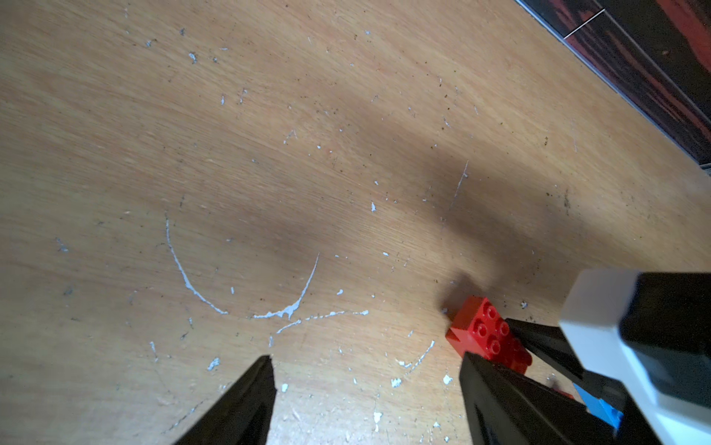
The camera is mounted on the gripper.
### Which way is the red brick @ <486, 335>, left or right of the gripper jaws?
Should be right.

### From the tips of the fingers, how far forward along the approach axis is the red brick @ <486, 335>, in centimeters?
It's 7.6cm.

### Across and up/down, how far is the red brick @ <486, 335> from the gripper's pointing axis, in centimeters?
It's 9.7cm to the right and 7.2cm down in the gripper's frame.

